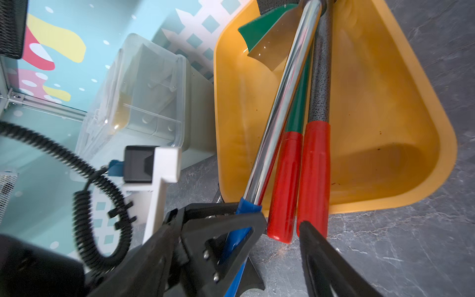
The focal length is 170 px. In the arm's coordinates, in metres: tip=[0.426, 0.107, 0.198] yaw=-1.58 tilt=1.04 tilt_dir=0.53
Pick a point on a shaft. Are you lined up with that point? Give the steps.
Shaft: pixel (282, 90)
Spot straight below the gripper: (296, 228)
Offset right in the image ≈ 0.010 m, after correcting for the viewing angle (in raw pixels, the point is left of the landing spot)
Offset up in the image ≈ 0.131 m
Image right, in the arm's axes = (cos(yaw), sin(yaw)) = (cos(-1.58), sin(-1.58)) = (-0.009, -1.000)
Image up, in the arm's axes = (-sin(yaw), cos(yaw)) = (1.000, -0.009)
Move = offset right × image right + offset up × image up = 0.010 × (-0.009, -1.000) + 0.131 × (1.000, -0.009) = (0.131, -0.011) m
Goal = tip + move = (0.426, 0.107) + (0.131, -0.011) = (0.557, 0.096) m
Length of the move = √(0.131² + (-0.011)²) = 0.131 m
Lined up (within 0.02 m)? 0.131 ≥ 0.02, so no
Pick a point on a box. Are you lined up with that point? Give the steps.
Box: pixel (385, 128)
Spot straight below the gripper: (296, 228)
Offset right in the image ≈ 0.088 m
Offset up in the image ≈ 0.102 m
Image right, in the arm's axes = (cos(yaw), sin(yaw)) = (cos(-1.58), sin(-1.58)) = (-0.009, -1.000)
Image up, in the arm's axes = (-sin(yaw), cos(yaw)) = (1.000, -0.009)
Move = offset right × image right + offset up × image up = 0.088 × (-0.009, -1.000) + 0.102 × (1.000, -0.009) = (0.101, -0.089) m
Goal = tip + move = (0.426, 0.107) + (0.101, -0.089) = (0.527, 0.018) m
Length of the move = √(0.101² + (-0.089)²) = 0.135 m
Lined up (within 0.02 m)? 0.135 ≥ 0.02, so no
